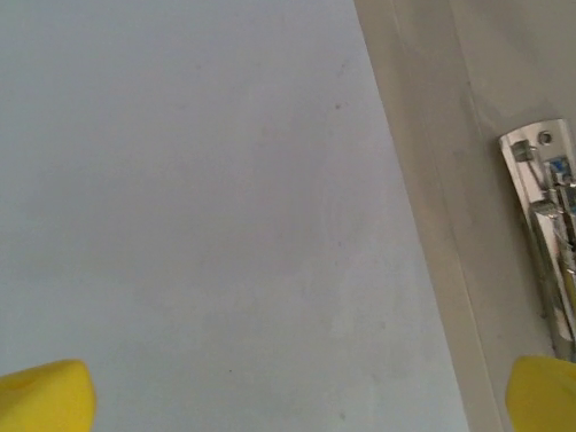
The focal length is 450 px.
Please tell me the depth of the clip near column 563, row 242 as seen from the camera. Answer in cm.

17.7 cm

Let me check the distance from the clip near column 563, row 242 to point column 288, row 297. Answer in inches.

4.4 in

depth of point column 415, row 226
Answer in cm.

17.2 cm

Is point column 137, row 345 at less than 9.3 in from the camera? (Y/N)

Y

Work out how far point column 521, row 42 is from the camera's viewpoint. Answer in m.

0.180 m

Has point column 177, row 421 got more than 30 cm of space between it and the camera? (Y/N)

N

